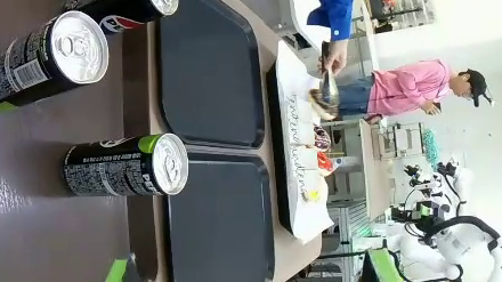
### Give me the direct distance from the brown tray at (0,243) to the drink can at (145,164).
Roughly 14.4 centimeters.

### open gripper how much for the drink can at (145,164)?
The drink can at (145,164): about 4.7 centimeters.

